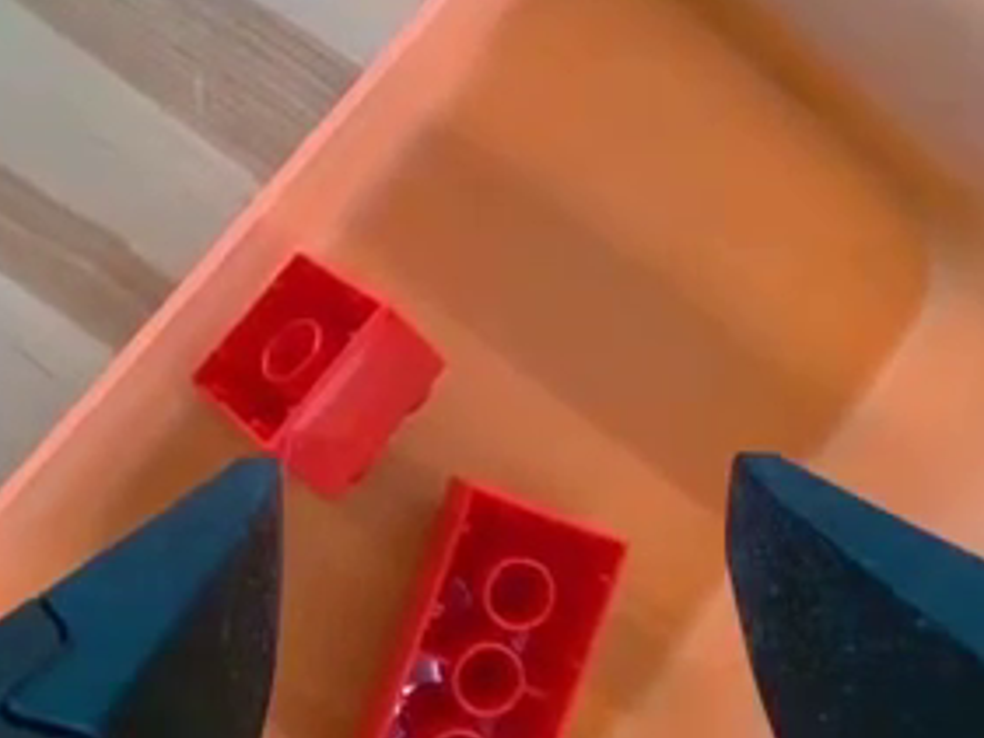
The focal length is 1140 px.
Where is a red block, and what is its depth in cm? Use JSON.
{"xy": [516, 582], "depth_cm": 20.8}
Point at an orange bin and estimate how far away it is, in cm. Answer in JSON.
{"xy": [765, 194], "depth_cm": 24.1}
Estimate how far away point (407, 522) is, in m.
0.227
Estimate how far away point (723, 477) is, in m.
0.237
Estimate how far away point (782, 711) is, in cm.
9.3
